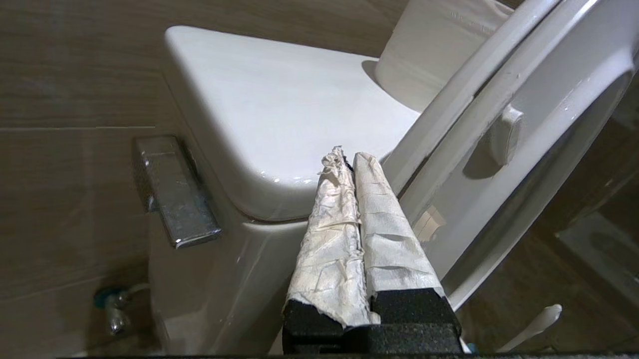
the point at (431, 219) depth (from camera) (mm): 181
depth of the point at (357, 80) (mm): 306
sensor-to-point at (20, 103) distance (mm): 302
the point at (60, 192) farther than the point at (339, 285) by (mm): 310
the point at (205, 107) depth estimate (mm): 187
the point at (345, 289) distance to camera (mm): 81
